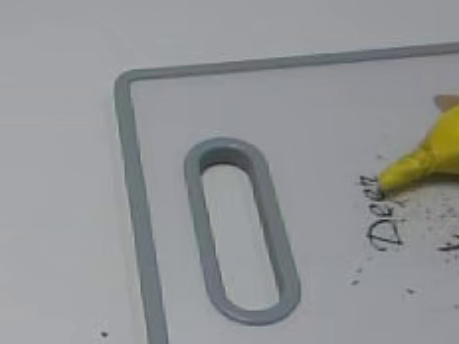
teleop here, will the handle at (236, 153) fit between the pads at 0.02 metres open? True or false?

False

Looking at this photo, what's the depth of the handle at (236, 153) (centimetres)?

46.7

